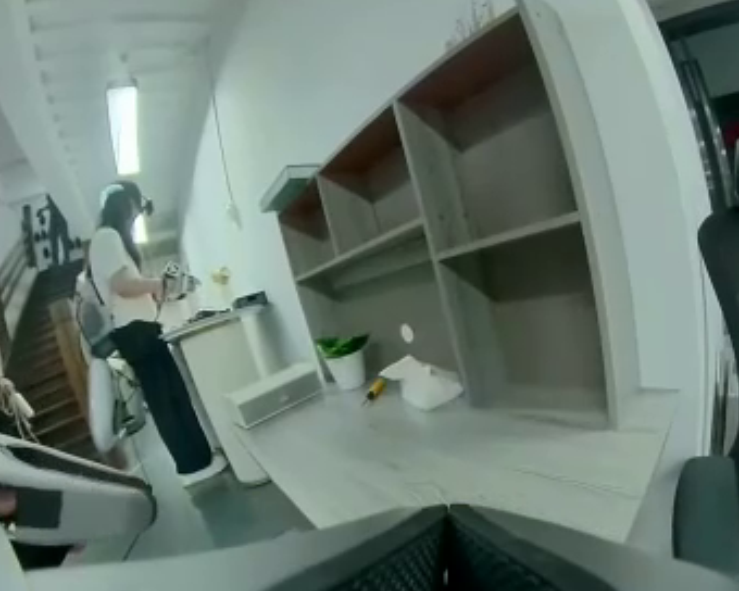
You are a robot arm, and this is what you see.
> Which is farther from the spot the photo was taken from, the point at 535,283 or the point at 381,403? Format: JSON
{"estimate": "point at 381,403"}
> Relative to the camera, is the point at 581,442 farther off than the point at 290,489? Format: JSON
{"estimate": false}
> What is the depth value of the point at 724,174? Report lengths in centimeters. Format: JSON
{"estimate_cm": 174.8}
